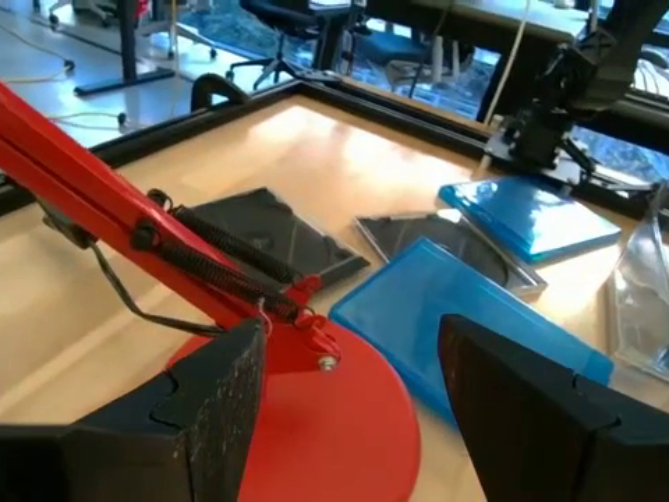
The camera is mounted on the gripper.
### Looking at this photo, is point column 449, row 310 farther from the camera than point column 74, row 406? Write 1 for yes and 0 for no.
1

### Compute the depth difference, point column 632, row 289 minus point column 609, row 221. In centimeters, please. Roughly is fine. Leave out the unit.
-13

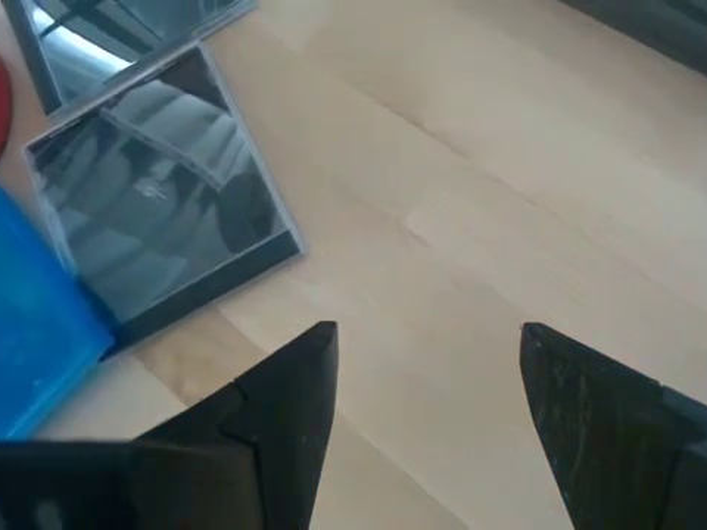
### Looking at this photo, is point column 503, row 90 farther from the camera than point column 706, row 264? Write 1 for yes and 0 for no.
1

